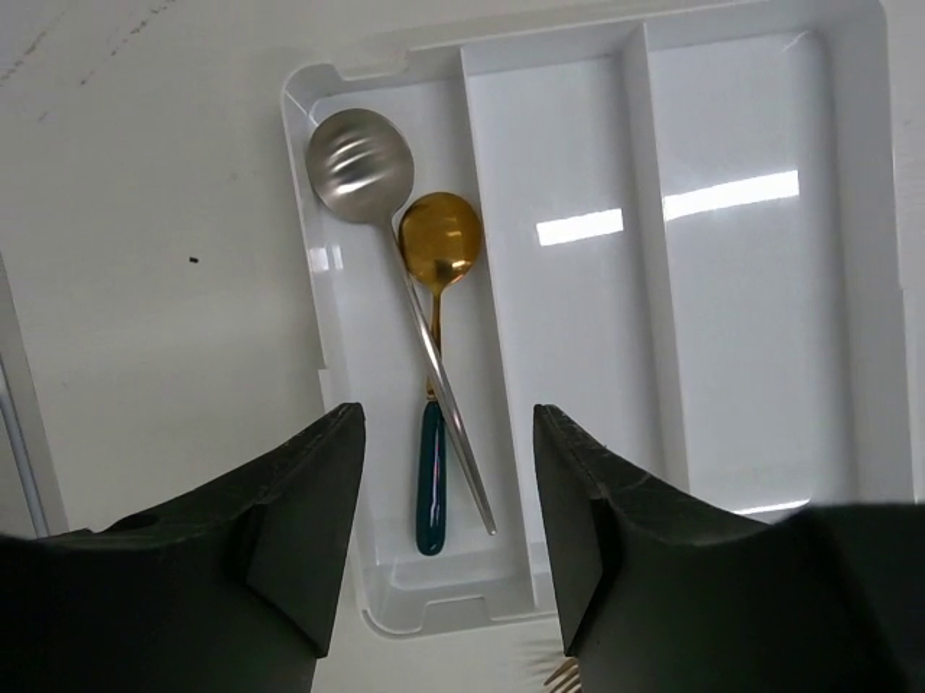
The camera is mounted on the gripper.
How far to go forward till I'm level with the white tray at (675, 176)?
16.3 cm
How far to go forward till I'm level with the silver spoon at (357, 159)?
14.9 cm
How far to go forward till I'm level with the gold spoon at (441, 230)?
13.6 cm
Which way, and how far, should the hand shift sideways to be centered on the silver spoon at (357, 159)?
left by 4.3 cm
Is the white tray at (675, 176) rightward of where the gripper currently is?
yes
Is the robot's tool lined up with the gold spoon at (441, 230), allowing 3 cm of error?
no
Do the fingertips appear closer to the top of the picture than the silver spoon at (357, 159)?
no
